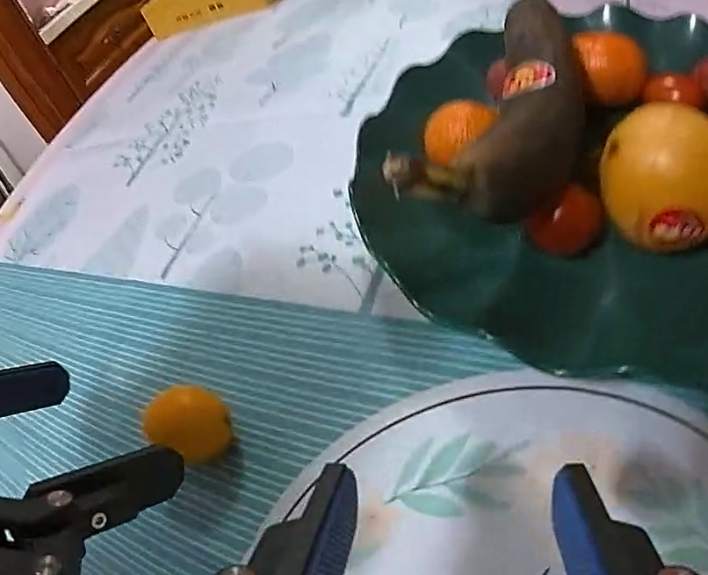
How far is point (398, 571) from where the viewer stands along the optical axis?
153mm

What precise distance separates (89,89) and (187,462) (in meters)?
1.367

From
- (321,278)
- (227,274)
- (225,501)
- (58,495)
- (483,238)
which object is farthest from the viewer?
(227,274)

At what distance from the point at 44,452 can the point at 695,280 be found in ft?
1.034

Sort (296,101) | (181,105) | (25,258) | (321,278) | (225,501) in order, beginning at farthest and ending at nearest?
(181,105)
(25,258)
(296,101)
(321,278)
(225,501)

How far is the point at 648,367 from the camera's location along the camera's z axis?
139 millimetres

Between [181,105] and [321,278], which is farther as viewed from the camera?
[181,105]

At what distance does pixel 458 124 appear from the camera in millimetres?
210

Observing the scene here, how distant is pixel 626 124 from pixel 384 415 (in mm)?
136

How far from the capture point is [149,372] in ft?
0.803

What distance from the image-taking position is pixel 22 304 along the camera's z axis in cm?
33.6

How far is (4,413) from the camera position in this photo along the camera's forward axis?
18.3cm

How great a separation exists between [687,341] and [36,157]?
158.4 centimetres

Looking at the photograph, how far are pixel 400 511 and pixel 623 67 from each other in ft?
0.696

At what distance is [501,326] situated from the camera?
0.552 ft

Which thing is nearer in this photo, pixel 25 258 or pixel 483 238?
pixel 483 238

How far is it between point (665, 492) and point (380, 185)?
0.164 m

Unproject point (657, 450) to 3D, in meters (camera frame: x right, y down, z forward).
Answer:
(0.095, 0.051, 0.145)

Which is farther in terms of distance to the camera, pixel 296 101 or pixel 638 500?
pixel 296 101

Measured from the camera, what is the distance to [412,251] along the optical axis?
0.203 m

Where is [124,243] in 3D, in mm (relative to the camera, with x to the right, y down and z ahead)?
(-148, -30, 321)

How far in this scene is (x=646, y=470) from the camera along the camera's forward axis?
0.469 ft

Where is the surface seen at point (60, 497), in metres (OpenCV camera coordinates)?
(-0.081, 0.052, 0.119)
